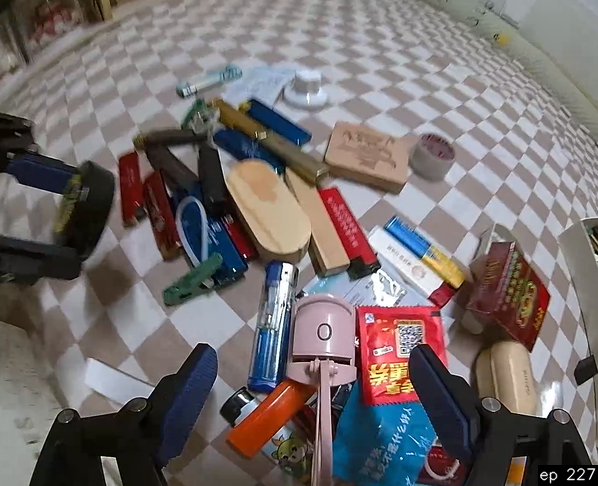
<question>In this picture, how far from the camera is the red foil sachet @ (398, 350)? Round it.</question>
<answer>The red foil sachet @ (398, 350) sits about 16cm away.</answer>
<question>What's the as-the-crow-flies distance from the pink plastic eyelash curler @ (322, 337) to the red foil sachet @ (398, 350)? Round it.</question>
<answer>~5cm</answer>
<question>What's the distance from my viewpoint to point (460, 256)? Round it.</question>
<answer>It's about 21cm away.</answer>
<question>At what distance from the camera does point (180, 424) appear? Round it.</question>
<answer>The depth is 7cm.</answer>
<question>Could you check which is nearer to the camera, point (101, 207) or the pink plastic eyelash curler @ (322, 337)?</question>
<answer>It's point (101, 207).</answer>
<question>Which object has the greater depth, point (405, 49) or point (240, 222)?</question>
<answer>Point (405, 49) lies farther out.</answer>
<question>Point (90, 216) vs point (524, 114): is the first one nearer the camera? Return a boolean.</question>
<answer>True</answer>
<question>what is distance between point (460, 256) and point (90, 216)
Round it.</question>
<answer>Roughly 26cm.</answer>
